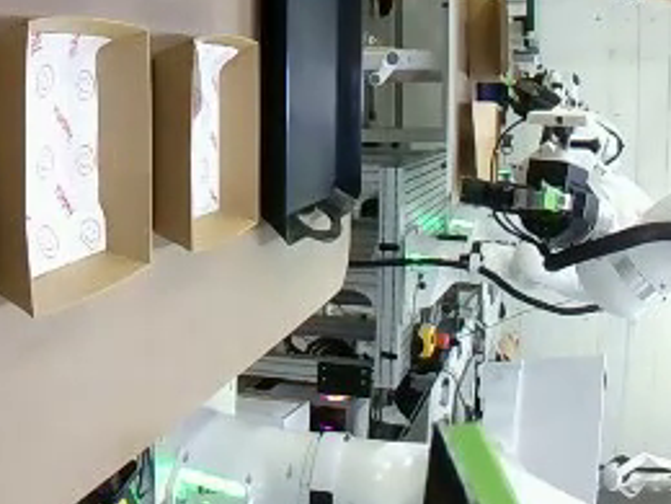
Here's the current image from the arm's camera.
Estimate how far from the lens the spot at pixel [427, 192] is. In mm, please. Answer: 2702mm
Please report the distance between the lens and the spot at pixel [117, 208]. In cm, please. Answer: 54.7cm
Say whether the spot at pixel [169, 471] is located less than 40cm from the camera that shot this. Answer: no
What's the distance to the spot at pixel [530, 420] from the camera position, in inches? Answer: 106.5in
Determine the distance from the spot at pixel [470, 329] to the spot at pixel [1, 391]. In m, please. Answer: 2.557m
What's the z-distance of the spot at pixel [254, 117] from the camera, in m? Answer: 0.762m
